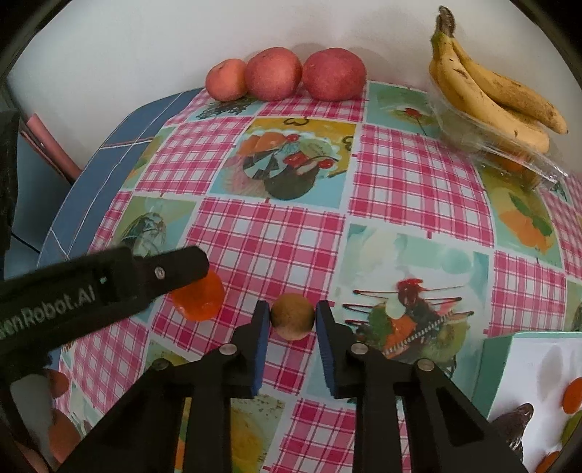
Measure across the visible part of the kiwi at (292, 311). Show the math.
True span ≈ 2.8 cm
Endpoints: (292, 292), (292, 341)
Span in the image = 341 - 292 = 49 px
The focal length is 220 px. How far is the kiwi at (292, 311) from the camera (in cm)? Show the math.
Distance from the camera = focal length · true span / span in the image = 220 · 2.8 / 49 = 12.6 cm
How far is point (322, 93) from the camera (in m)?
0.208
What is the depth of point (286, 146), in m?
0.190
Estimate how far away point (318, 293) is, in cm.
13.6
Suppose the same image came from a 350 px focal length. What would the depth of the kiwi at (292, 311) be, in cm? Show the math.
Distance from the camera = focal length · true span / span in the image = 350 · 2.8 / 49 = 20.0 cm
